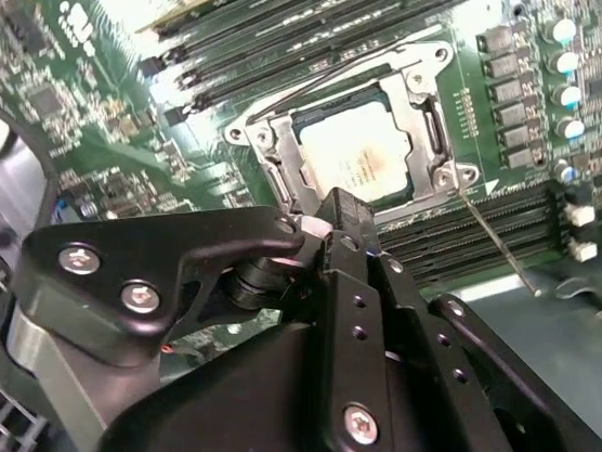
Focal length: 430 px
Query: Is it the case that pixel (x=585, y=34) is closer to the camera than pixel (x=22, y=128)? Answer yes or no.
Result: yes
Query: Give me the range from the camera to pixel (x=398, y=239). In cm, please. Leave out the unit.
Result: 21.7
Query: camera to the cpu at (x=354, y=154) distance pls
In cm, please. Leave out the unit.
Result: 19.2
